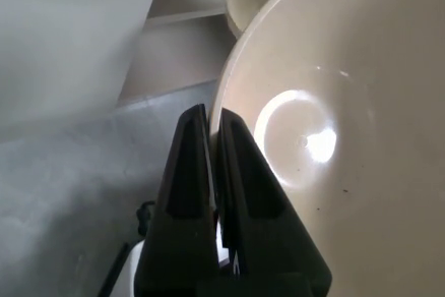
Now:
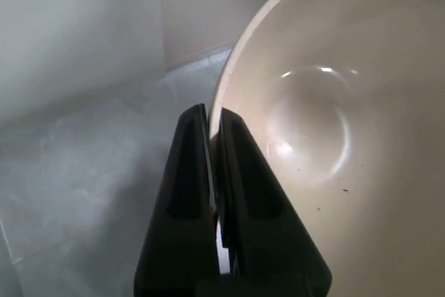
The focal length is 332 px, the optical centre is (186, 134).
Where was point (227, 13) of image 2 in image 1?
[170, 63]
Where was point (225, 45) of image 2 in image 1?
[166, 90]
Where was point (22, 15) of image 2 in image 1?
[27, 42]
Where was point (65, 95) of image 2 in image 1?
[19, 119]
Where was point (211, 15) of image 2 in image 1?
[157, 63]
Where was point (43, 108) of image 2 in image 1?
out of view
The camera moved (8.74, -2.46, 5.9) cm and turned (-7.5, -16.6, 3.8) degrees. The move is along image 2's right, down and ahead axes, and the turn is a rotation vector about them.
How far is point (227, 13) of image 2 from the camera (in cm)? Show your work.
In image 1: (170, 63)
Lens distortion: small
Without the rotation = (170, 63) rotated by (7.5, 16.6, -3.8) degrees = (263, 11)
Parallax in x = 263 - 227 = 36 px
Pixels from centre = 263 - 186 = 77 px
Depth = (focal length * move right - pixels from centre * move ahead) / parallax = (332 * 8.74 - 77 * 5.9) / 36 = (2901.68 - 454.3) / 36 = 2447.38 / 36 = 68.0 cm
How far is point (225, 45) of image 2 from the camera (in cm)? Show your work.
In image 1: (166, 90)
Lens distortion: small
Without the rotation = (166, 90) rotated by (7.5, 16.6, -3.8) degrees = (260, 41)
Parallax in x = 260 - 225 = 35 px
Pixels from centre = 260 - 186 = 74 px
Depth = (focal length * move right - pixels from centre * move ahead) / parallax = (332 * 8.74 - 74 * 5.9) / 35 = (2901.68 - 436.6) / 35 = 2465.08 / 35 = 70.4 cm
